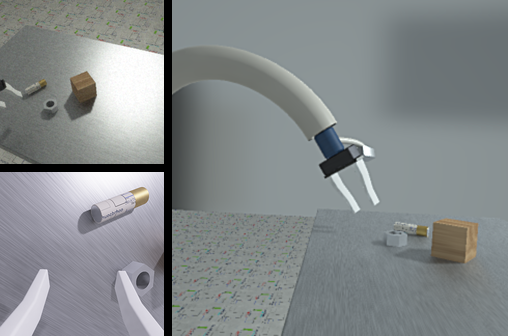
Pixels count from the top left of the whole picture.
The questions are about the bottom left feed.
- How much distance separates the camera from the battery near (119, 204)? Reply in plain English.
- It's about 15.0cm away.
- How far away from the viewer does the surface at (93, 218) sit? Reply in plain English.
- I'd estimate 16.0cm.
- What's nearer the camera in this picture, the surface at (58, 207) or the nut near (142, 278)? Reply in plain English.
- The surface at (58, 207) is nearer the lens.
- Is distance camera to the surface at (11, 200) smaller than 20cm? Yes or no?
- yes
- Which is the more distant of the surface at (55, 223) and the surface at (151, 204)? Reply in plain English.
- The surface at (151, 204) is deeper.
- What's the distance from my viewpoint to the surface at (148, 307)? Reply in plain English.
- It's about 22.4cm away.
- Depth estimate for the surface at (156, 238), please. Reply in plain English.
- I'd say 21.0cm.
